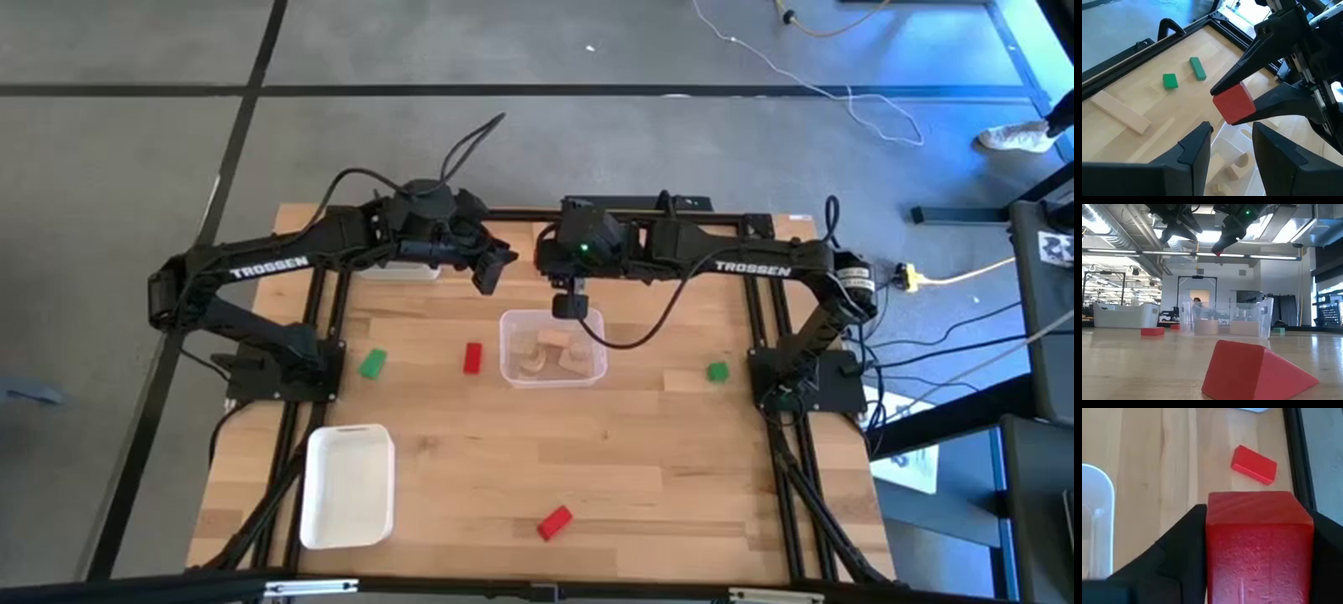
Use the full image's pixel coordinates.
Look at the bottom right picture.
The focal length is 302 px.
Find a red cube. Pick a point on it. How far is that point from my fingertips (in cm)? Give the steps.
Where the fingertips would meet: pixel (1245, 524), depth ≈ 10.9 cm
Red cube: pixel (1256, 551), depth ≈ 8.6 cm
Forward = object depth - fingertip depth = 8.6 - 10.9 = -2.3 cm
Right of the fingertips ≈ 0.1 cm
Down from the fingertips ≈ 0.4 cm
Distance = √(forward² + right² + down²) = √((-2.3)² + 0.1² + 0.4²) = 2.3 cm
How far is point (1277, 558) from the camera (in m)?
0.086
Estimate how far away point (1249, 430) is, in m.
0.432
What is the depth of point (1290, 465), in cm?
44.1
